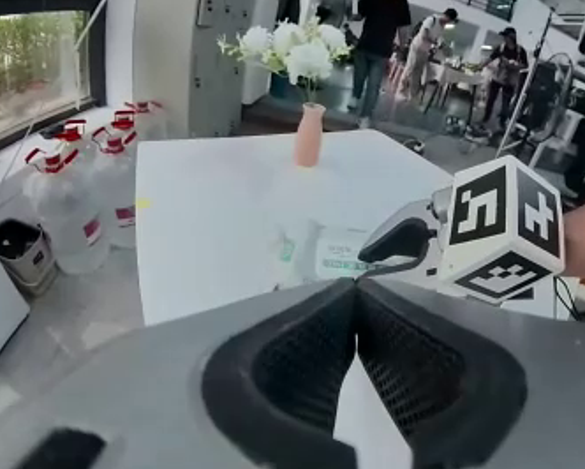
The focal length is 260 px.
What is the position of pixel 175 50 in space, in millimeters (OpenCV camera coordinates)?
(-710, -957, 1232)

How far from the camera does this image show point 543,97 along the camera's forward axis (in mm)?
1379

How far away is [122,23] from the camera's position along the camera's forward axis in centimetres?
117.7

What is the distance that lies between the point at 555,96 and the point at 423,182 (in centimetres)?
242.6

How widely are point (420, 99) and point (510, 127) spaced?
1335 mm

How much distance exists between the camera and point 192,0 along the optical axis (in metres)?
1.04

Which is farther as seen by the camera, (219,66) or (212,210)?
(219,66)

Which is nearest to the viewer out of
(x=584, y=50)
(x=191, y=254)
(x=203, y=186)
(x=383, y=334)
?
(x=383, y=334)

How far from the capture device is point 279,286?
0.30m

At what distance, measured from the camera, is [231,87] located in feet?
6.13

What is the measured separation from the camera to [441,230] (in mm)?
225

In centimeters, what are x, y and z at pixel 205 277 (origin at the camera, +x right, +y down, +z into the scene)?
(-10.4, 5.3, 33.4)

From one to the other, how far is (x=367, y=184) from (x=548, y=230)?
43.3cm

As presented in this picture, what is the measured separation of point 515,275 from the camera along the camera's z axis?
14.6cm

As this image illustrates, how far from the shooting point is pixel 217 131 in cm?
193.4

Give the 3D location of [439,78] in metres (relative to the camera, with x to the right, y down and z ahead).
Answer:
(1.913, -1.988, 2.714)

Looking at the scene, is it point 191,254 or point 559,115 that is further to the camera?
point 559,115

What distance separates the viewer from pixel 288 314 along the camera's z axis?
0.09 metres

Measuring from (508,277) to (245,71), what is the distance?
7.882ft

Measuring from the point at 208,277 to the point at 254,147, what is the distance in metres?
0.37

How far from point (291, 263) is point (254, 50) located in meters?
0.34

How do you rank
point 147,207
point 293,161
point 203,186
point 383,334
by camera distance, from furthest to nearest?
point 293,161, point 203,186, point 147,207, point 383,334
